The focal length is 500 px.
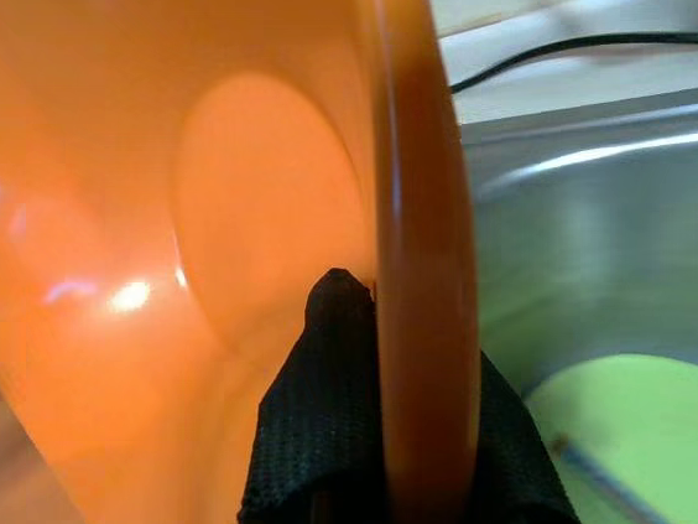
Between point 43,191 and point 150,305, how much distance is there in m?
0.056

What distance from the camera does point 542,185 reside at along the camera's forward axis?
0.832 feet

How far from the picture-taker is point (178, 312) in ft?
0.590

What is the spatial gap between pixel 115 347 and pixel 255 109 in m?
0.109

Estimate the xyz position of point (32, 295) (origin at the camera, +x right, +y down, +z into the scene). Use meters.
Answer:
(-0.121, 0.013, 0.185)

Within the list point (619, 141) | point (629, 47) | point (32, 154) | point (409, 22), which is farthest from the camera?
point (629, 47)

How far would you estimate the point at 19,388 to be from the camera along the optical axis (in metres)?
0.181

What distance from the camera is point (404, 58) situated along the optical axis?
61mm

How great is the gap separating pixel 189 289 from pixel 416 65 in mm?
139

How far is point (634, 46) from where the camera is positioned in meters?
0.285

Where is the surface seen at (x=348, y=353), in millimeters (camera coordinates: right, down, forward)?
(0, 12, 67)

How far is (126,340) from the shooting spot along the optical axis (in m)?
0.182

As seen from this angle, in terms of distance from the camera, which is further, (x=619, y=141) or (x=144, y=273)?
(x=619, y=141)

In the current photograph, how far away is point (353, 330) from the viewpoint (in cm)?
7.1

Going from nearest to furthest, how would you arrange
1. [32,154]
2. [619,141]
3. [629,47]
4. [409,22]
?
[409,22] < [32,154] < [619,141] < [629,47]

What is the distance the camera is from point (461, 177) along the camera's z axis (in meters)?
0.063

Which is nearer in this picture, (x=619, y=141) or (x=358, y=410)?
(x=358, y=410)

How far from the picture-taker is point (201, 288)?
0.577 ft

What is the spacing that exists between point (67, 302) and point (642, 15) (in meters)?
0.333

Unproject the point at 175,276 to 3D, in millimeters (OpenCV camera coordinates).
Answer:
(-63, 5, 178)

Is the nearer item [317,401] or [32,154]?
[317,401]

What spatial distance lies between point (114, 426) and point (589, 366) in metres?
0.263

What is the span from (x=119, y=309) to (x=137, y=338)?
1.4 cm
